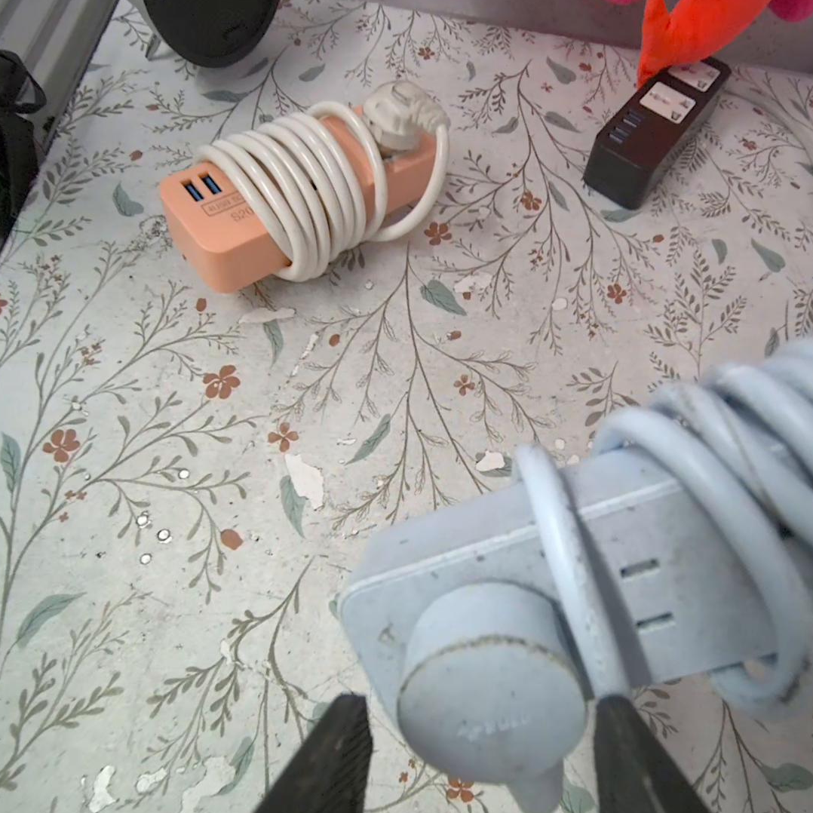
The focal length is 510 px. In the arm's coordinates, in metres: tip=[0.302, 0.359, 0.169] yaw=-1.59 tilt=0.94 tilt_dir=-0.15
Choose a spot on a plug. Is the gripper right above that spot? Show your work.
Plug: at (491, 685)
Going straight down, the gripper lands at: (483, 728)
Gap right in the picture ≈ 0.000 m
Gap up in the picture ≈ 0.006 m
Picture right, in the arm's axes = (cos(yaw), sin(yaw)) = (cos(-1.59), sin(-1.59)) = (-0.019, -1.000)
Picture up, in the arm's axes = (-sin(yaw), cos(yaw)) = (1.000, -0.019)
Move = gap right × picture right + gap up × picture up = 0.000 × (-0.019, -1.000) + 0.006 × (1.000, -0.019) = (0.006, 0.000) m
Target = tip + move = (0.302, 0.359) + (0.006, 0.000) = (0.308, 0.359) m
Length of the move = √(0.006² + 0.000²) = 0.006 m
Lined up (within 0.02 m)? 0.006 < 0.02, so yes
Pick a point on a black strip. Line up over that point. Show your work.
Black strip: at (647, 145)
Going straight down, the gripper lands at: (483, 728)
Gap right in the picture ≈ 0.136 m
Gap up in the picture ≈ 0.342 m
Picture right, in the arm's axes = (cos(yaw), sin(yaw)) = (cos(-1.59), sin(-1.59)) = (-0.019, -1.000)
Picture up, in the arm's axes = (-sin(yaw), cos(yaw)) = (1.000, -0.019)
Move = gap right × picture right + gap up × picture up = 0.136 × (-0.019, -1.000) + 0.342 × (1.000, -0.019) = (0.339, -0.142) m
Target = tip + move = (0.302, 0.359) + (0.339, -0.142) = (0.641, 0.217) m
Length of the move = √(0.339² + (-0.142)²) = 0.368 m
Lined up before moving (within 0.02 m)? 0.368 ≥ 0.02, so no
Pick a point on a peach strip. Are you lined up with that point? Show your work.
Peach strip: at (225, 223)
Going straight down, the gripper lands at: (483, 728)
Gap right in the picture ≈ -0.116 m
Gap up in the picture ≈ 0.205 m
Picture right, in the arm's axes = (cos(yaw), sin(yaw)) = (cos(-1.59), sin(-1.59)) = (-0.019, -1.000)
Picture up, in the arm's axes = (-sin(yaw), cos(yaw)) = (1.000, -0.019)
Move = gap right × picture right + gap up × picture up = -0.116 × (-0.019, -1.000) + 0.205 × (1.000, -0.019) = (0.207, 0.112) m
Target = tip + move = (0.302, 0.359) + (0.207, 0.112) = (0.509, 0.471) m
Length of the move = √(0.207² + 0.112²) = 0.235 m
Lined up (within 0.02 m)? 0.235 ≥ 0.02, so no
